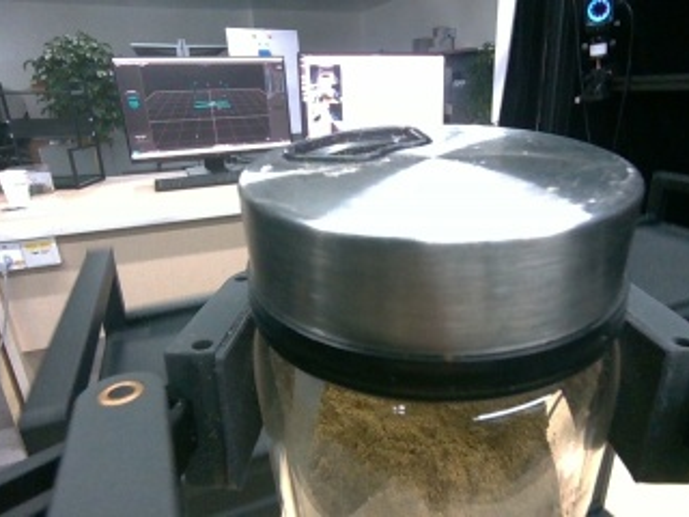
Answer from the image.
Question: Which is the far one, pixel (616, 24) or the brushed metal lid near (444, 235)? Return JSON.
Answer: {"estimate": "pixel (616, 24)"}

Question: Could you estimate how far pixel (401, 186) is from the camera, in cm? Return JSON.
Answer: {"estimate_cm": 6.2}

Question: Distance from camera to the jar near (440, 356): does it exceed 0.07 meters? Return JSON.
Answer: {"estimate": false}

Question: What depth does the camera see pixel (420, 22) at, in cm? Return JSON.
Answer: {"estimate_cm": 510.5}

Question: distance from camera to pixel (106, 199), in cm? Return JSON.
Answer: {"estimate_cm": 154.0}

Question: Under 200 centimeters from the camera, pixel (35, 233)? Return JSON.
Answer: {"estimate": true}

